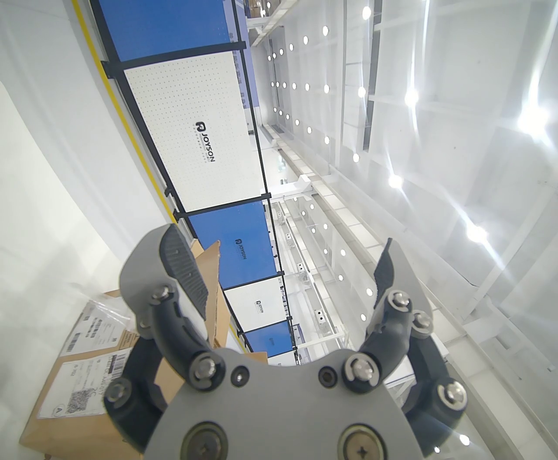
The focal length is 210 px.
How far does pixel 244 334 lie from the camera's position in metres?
4.22

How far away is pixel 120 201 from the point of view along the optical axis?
1.52 metres

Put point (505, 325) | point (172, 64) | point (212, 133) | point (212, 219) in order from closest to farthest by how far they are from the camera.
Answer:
point (172, 64)
point (212, 133)
point (212, 219)
point (505, 325)

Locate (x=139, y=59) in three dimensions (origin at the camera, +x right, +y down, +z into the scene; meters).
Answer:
(-1.233, -1.448, 1.643)

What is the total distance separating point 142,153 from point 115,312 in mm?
2221

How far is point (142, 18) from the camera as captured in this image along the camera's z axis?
149.6cm

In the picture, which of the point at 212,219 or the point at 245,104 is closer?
the point at 245,104

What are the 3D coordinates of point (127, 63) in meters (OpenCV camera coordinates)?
(-1.339, -1.410, 1.639)

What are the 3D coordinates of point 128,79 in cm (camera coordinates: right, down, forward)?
(-137.0, -131.8, 171.6)

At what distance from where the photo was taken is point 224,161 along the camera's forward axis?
2336 mm

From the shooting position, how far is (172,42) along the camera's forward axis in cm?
163.8

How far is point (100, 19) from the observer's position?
142.4cm

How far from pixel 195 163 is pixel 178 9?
128.0cm

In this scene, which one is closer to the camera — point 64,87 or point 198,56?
point 64,87

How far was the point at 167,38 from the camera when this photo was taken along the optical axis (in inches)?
63.54

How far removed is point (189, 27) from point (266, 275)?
314.0 cm

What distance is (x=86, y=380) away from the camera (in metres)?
0.23

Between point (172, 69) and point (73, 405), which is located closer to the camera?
point (73, 405)

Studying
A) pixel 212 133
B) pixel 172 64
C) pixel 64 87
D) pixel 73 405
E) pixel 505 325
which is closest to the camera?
pixel 73 405

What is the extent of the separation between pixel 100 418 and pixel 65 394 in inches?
2.63

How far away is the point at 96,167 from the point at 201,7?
151.7cm

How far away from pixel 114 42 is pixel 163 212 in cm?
149.6

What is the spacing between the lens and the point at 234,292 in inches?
139.26
